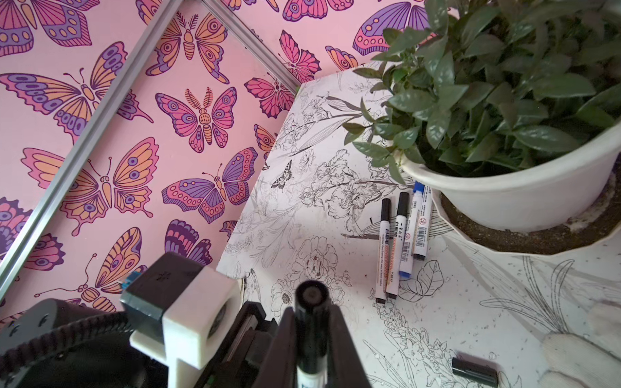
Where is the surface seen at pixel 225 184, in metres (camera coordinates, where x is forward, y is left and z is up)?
(0.725, 0.268, 0.027)

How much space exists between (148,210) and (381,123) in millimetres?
653

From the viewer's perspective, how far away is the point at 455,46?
149mm

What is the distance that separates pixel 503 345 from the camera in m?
0.216

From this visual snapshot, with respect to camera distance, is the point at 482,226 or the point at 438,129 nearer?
the point at 438,129

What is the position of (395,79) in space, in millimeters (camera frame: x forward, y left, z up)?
(198, -74, 93)

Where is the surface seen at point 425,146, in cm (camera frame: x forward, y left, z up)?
(19.6, -9.9, 3.8)

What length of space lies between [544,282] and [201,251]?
755mm

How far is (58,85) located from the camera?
48.2 centimetres

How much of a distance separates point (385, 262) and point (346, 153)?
0.226m

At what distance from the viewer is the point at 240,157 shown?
738 millimetres

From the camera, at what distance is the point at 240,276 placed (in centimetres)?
56.2

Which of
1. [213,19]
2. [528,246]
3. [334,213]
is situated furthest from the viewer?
[213,19]

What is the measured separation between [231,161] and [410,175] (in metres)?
0.633

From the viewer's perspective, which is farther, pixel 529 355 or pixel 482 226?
pixel 482 226

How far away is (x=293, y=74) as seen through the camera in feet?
2.475

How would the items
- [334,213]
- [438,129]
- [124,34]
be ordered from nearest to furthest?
1. [438,129]
2. [334,213]
3. [124,34]

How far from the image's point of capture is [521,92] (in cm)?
13.6

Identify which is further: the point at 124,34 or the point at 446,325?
the point at 124,34

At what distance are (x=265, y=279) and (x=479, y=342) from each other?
0.374 metres

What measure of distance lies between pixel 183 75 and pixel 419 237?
2.201 feet

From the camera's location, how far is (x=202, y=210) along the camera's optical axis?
69.7cm

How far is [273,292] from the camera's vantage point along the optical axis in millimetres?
460
